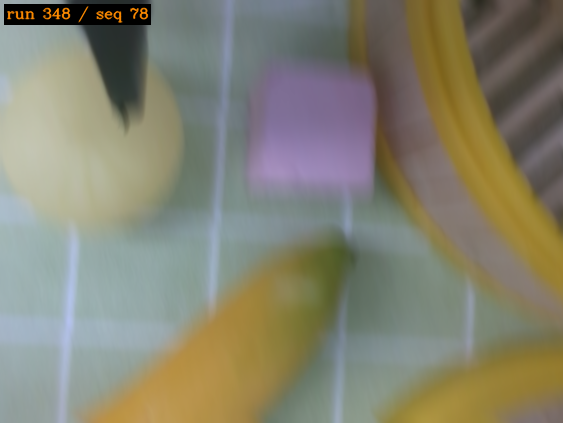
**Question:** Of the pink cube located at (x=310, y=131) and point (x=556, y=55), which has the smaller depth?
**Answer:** The pink cube located at (x=310, y=131).

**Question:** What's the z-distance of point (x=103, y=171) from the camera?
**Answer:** 15.2 centimetres.

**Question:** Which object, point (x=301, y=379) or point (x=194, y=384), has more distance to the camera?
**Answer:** Point (x=301, y=379).

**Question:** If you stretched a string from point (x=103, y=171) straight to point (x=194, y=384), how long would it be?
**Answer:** 6.8 centimetres.

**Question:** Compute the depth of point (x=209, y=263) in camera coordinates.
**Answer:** 19.1 centimetres.

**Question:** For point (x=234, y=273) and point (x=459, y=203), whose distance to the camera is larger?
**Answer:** Point (x=234, y=273).

